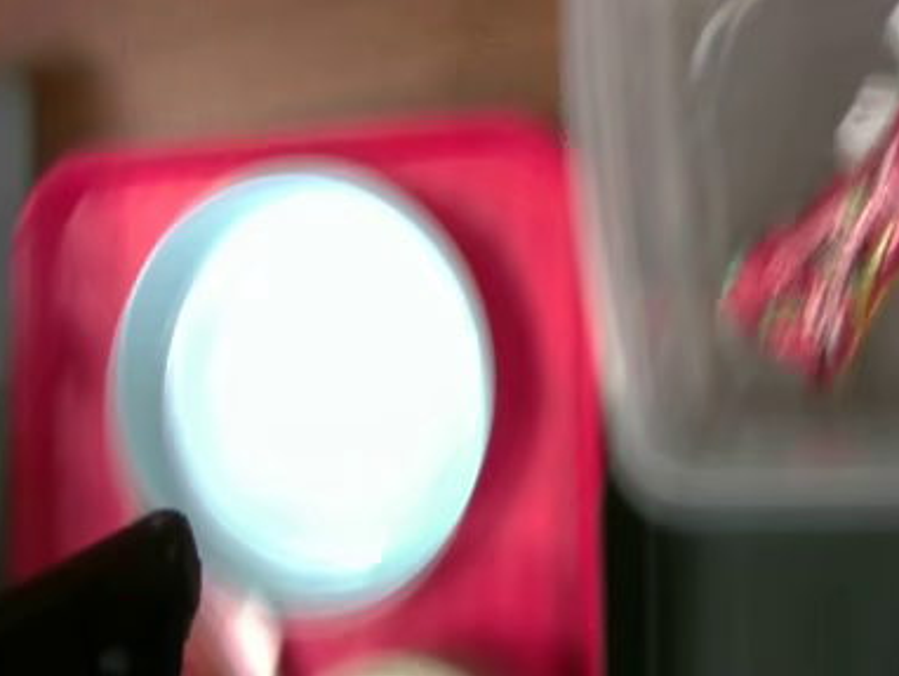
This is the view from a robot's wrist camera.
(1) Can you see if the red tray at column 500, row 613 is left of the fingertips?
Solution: Yep
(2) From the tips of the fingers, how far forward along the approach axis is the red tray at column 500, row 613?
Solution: 15.2 cm from the fingertips.
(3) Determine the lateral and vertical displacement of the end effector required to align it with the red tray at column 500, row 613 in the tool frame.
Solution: Shift 2.6 cm to the left and 18.5 cm down.
